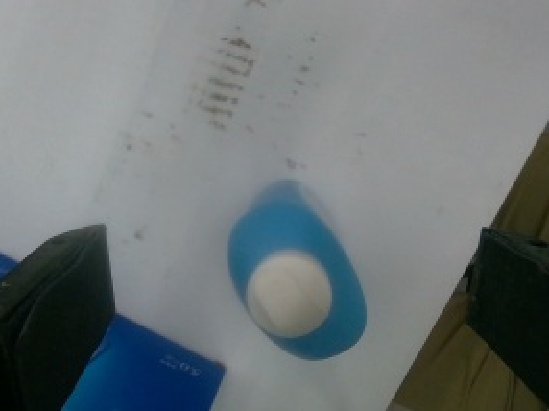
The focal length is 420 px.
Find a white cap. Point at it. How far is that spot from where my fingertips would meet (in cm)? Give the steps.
Where the fingertips would meet: at (283, 243), depth ≈ 11.4 cm
White cap: at (288, 300), depth ≈ 15.5 cm
Forward = object depth - fingertip depth = 15.5 - 11.4 = 4.1 cm
Right of the fingertips ≈ 0.5 cm
Down from the fingertips ≈ 2.4 cm
Straight-line distance = √(forward² + right² + down²) = √(4.1² + 0.5² + 2.4²) = 4.8 cm
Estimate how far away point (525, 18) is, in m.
0.30
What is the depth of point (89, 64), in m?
0.35
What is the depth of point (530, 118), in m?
0.31
